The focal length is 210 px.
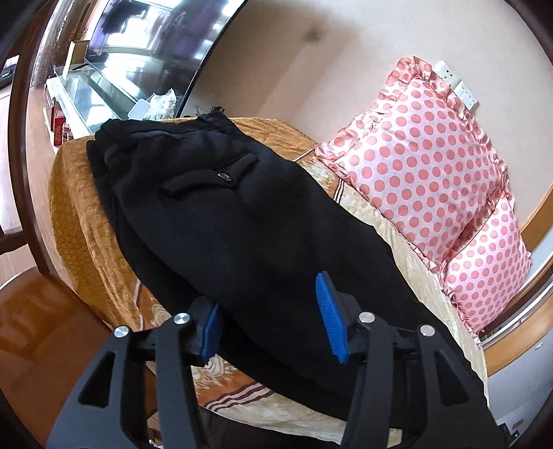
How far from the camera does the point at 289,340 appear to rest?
0.11m

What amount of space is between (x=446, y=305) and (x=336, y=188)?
44.2 centimetres

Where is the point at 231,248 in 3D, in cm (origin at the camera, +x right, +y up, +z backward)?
(-2.5, -1.4, -11.8)

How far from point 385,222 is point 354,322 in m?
0.46

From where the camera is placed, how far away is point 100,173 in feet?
0.37

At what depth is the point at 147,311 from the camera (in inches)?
4.61

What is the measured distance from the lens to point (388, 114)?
45.0 cm

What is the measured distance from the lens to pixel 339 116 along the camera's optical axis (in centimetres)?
56.4

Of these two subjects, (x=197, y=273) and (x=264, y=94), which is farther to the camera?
(x=264, y=94)

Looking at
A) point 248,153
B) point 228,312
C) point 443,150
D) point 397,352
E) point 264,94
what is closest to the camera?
point 397,352

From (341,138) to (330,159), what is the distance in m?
0.07

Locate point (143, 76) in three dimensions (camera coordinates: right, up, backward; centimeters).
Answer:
(-51.5, 58.0, -56.3)

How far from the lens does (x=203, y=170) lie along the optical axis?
149 mm

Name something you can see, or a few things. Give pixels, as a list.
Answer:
- dark-framed mirror [113, 51]

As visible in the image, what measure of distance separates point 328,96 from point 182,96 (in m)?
0.45

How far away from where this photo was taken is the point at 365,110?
0.51 metres

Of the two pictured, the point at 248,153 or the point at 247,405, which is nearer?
the point at 247,405

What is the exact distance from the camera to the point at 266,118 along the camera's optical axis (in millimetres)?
650
